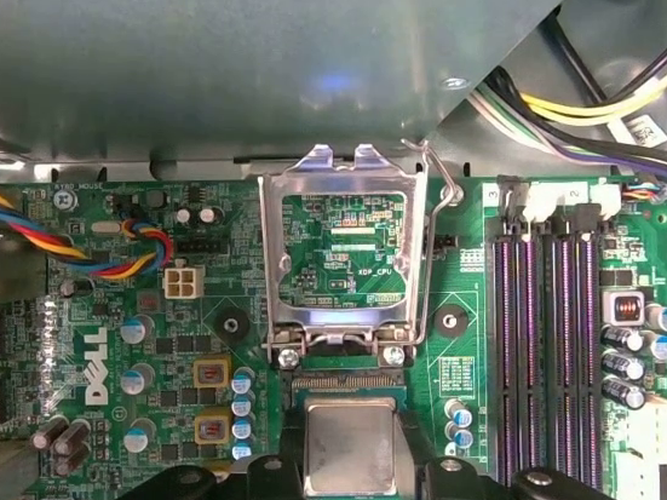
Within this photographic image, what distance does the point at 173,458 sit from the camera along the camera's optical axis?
0.525 ft

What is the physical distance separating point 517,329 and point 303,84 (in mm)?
111

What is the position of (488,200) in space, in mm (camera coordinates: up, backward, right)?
(17, -164, 53)

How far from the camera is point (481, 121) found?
0.174 m

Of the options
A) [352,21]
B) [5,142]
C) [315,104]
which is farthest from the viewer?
[5,142]

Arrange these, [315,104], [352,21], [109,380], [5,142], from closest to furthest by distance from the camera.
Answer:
[352,21]
[315,104]
[5,142]
[109,380]

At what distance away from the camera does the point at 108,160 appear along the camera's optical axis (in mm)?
166

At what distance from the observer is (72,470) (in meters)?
0.150

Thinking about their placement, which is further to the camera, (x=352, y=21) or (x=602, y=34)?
(x=602, y=34)

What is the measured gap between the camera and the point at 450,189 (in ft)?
0.509

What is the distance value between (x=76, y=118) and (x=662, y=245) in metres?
0.189

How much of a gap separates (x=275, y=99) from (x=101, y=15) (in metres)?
0.044

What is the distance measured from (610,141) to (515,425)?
0.108 meters

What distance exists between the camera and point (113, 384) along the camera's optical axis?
16.0cm

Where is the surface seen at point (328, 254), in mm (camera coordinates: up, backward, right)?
(-2, -164, -2)

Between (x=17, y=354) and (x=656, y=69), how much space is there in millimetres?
209

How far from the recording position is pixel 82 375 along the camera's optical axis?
159 millimetres

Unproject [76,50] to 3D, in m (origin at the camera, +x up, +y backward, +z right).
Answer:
(0.033, -0.077, -0.042)

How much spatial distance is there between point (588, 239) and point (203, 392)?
14.0cm

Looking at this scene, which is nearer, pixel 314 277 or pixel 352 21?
pixel 352 21

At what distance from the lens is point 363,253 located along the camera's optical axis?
0.539 feet

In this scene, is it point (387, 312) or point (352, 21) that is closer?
point (352, 21)

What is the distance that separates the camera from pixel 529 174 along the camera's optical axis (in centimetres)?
17.4
